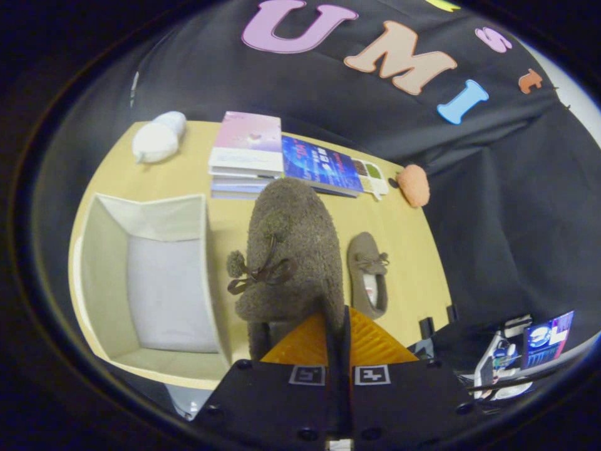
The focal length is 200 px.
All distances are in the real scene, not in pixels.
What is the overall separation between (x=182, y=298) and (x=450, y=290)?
4.652 ft

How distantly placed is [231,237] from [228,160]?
179 mm

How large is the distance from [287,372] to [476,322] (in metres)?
1.518

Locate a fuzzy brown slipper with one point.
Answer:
(290, 250)

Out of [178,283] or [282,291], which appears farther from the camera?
[178,283]

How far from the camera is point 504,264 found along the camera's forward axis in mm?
701

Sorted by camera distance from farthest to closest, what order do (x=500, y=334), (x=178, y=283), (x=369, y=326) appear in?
(x=500, y=334) > (x=178, y=283) > (x=369, y=326)

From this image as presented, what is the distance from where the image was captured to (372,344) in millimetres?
85

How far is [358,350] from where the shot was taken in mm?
81

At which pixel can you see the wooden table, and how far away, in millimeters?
(402, 263), 558 millimeters

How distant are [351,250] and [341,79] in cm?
67.7

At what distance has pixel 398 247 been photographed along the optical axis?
1.934 ft

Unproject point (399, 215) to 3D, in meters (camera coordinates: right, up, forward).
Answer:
(0.362, 0.047, 0.692)

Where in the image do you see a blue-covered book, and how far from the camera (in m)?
(319,166), 0.543 m

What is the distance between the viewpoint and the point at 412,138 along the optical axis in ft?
2.645

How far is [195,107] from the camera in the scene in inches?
22.81

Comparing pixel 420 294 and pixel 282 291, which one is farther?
pixel 420 294

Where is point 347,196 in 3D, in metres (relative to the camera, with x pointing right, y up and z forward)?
(0.139, 0.103, 0.607)

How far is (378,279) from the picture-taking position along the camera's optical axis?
42.6 cm

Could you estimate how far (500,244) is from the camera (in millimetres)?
728

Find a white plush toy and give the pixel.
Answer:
[158,138]

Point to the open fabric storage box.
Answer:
(152, 282)
